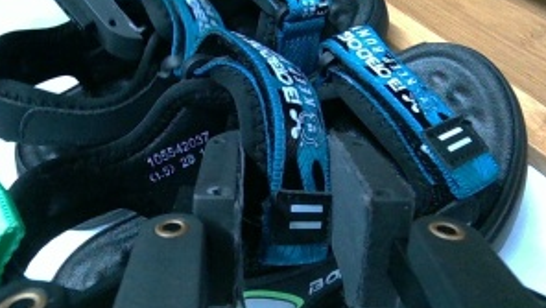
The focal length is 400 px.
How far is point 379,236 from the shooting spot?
0.236 feet

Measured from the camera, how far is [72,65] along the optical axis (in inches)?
6.82

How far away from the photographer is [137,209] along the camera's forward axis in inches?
4.80

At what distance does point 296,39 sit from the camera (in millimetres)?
164

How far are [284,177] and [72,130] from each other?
91 millimetres

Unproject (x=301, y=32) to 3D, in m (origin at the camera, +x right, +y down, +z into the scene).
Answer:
(0.011, -0.050, 0.162)

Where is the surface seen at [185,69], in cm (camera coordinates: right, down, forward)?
(-2.9, -2.8, 13.2)

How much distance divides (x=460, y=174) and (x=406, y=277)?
0.055 meters

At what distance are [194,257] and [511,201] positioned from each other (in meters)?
0.107

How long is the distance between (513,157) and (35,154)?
0.185m

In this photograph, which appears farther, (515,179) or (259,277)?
(515,179)

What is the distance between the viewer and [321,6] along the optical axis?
158 mm

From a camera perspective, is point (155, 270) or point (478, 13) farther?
point (478, 13)

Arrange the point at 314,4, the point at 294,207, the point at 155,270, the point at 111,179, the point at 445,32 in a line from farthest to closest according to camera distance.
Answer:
the point at 445,32
the point at 314,4
the point at 111,179
the point at 294,207
the point at 155,270

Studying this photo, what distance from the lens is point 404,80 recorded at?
0.430 ft

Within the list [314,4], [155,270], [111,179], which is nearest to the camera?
[155,270]

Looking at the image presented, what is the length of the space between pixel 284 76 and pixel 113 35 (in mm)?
82

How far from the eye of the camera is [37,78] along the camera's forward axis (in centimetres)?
16.4

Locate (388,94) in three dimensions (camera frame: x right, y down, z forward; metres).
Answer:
(0.036, -0.019, 0.127)

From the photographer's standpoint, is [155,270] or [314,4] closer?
[155,270]

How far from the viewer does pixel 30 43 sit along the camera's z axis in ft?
0.502

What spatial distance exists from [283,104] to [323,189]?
0.022 metres

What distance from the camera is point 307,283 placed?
3.75 inches
